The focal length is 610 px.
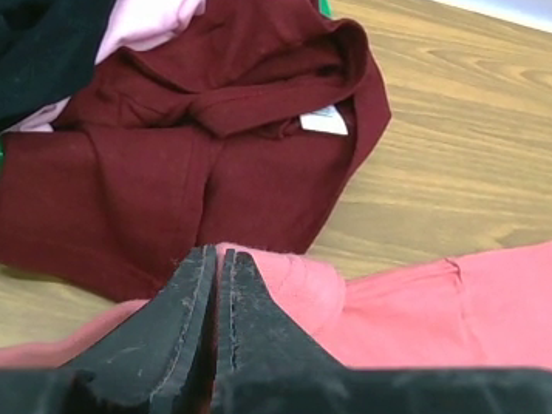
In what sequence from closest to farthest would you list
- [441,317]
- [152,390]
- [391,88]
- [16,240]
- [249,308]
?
[152,390]
[249,308]
[16,240]
[441,317]
[391,88]

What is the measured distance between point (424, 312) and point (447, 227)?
7.7 centimetres

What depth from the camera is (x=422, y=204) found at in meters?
0.438

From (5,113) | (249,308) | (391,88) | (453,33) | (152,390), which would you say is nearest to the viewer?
(152,390)

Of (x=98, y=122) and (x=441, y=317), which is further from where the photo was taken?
(x=441, y=317)

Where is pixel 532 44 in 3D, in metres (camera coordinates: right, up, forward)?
(0.236, 0.150, 0.563)

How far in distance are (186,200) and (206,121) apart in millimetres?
42

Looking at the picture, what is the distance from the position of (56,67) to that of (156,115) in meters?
0.065

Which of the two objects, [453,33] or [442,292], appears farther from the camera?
[453,33]

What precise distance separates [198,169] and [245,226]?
4.3 cm

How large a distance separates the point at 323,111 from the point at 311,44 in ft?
0.129

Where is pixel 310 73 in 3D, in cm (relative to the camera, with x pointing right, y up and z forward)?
(2.0, 7.9, 35.8)

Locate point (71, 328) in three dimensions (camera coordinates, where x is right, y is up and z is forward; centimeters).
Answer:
(-11.1, -6.6, 32.5)

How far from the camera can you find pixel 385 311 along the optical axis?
14.89 inches

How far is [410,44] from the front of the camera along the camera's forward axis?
512 millimetres

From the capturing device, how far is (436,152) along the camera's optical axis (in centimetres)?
46.6

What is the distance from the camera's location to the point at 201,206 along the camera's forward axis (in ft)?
1.032

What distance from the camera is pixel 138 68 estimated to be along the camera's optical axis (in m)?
0.337

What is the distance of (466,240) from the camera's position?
0.436 metres

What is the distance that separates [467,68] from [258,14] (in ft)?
0.820

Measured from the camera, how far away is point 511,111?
20.15 inches

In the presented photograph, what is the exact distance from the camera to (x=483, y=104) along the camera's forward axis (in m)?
0.505

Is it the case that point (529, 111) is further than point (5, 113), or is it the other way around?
point (529, 111)
